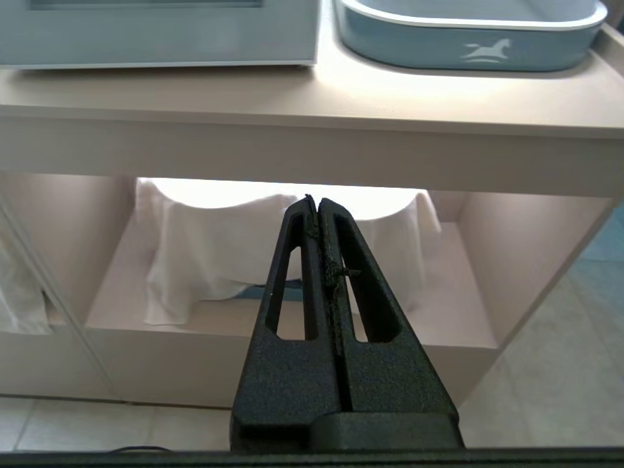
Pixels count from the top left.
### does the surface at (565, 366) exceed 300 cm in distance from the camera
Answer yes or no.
no

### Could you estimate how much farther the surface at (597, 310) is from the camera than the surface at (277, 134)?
94.0 cm

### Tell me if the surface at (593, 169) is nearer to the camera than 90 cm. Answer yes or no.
yes

